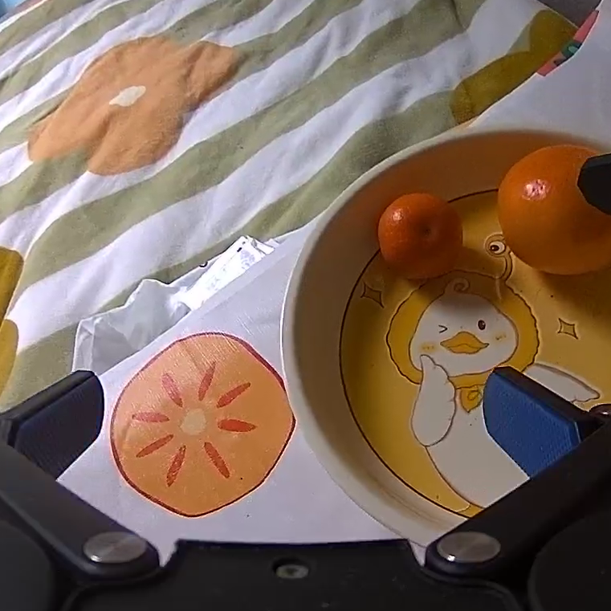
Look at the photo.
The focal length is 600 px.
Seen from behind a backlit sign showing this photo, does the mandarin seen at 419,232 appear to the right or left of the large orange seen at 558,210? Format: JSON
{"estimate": "right"}
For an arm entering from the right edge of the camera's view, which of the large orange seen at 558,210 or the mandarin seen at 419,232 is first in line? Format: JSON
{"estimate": "the large orange"}
